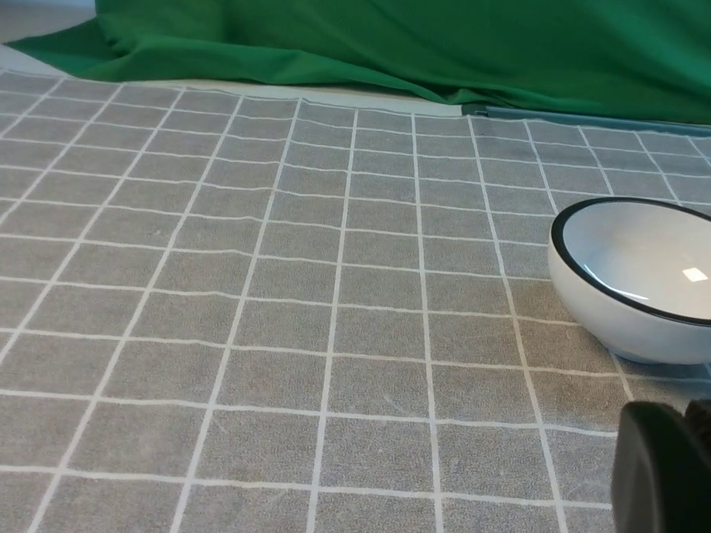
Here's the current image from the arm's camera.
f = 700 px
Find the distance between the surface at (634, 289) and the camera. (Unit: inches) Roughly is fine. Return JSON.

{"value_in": 15}

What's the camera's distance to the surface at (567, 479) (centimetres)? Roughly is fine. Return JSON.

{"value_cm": 28}

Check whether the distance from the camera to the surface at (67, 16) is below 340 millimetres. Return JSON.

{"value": false}

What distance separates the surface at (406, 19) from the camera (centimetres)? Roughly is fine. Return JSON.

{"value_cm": 60}

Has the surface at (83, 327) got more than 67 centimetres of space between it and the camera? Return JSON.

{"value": false}

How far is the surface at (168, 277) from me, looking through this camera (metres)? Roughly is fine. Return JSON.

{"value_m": 0.38}

